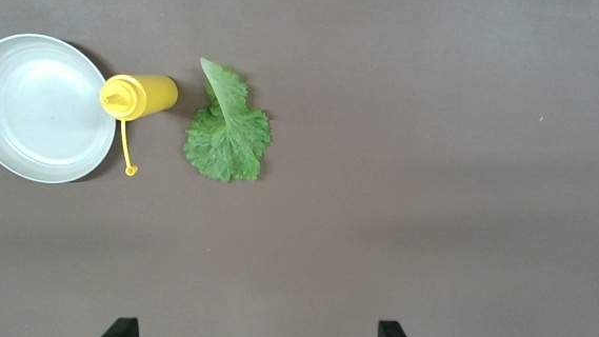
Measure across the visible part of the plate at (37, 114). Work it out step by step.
Actual size ≈ 19.9 cm
Edges: (20, 34), (58, 182)
Size in the image = √((58 - 20)² + (182 - 34)²) = 153 px
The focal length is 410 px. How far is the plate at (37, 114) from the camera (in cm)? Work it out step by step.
Distance from the camera = focal length · actual size / size in the image = 410 · 19.9 / 153 = 53.3 cm
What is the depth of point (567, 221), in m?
0.60
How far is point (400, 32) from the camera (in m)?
0.53
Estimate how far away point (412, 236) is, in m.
0.61
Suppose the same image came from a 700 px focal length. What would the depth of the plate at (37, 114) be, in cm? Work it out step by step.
Distance from the camera = focal length · actual size / size in the image = 700 · 19.9 / 153 = 91.0 cm
